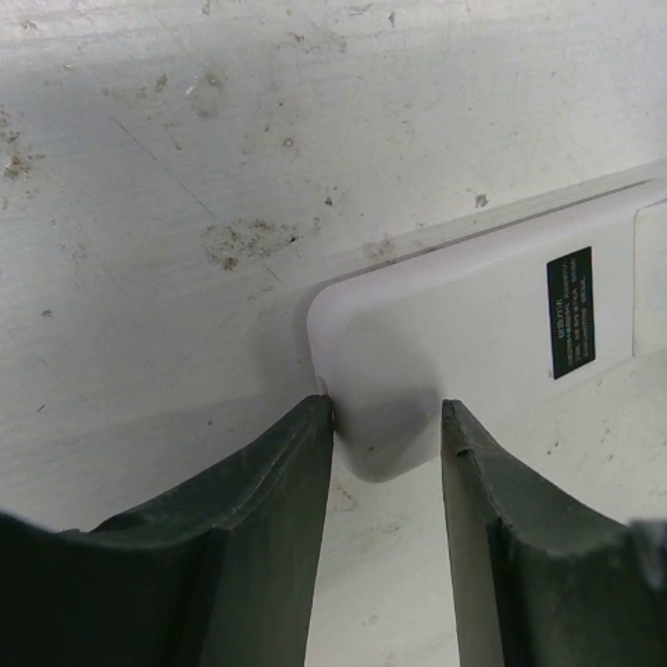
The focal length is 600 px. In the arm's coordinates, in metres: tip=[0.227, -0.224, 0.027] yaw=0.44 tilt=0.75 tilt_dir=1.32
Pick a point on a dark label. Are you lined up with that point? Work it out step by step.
Dark label: pixel (571, 271)
Where the gripper would land if lowered straight down: (383, 406)
Gap right in the picture: about 0.059 m
Gap up in the picture: about 0.027 m
Picture right, in the arm's axes = (cos(yaw), sin(yaw)) = (cos(0.44), sin(0.44)) = (0.905, 0.426)
Picture up, in the arm's axes = (-sin(yaw), cos(yaw)) = (-0.426, 0.905)
Move = gap right * picture right + gap up * picture up = 0.059 * (0.905, 0.426) + 0.027 * (-0.426, 0.905) = (0.042, 0.050) m
New position = tip + move = (0.227, -0.224) + (0.042, 0.050) = (0.269, -0.174) m
Length of the move = sqrt(0.042^2 + 0.050^2) = 0.065 m
Lined up (within 0.02 m)? 0.065 >= 0.02, so no
